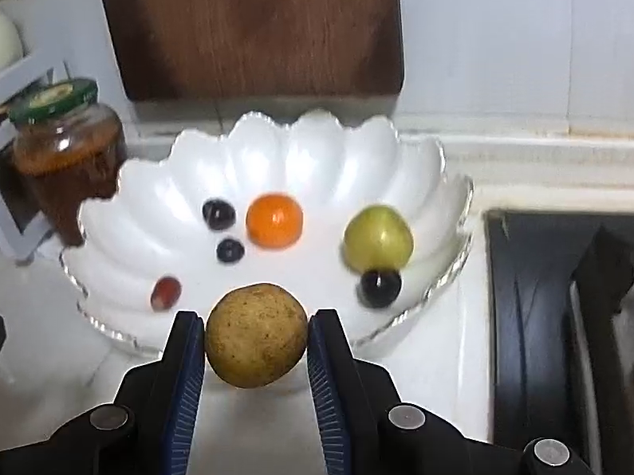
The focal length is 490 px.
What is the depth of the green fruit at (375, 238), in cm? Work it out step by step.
Actual span ≈ 4.6 cm
Edges: (343, 241), (411, 235)
Apparent span = √((411 − 343)² + (241 − 235)²) = 68 px
Depth = focal length × actual span ÷ apparent span = 490 × 4.6 ÷ 68 = 33.1 cm
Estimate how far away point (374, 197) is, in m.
0.400
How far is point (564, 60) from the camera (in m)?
0.345
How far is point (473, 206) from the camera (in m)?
0.391
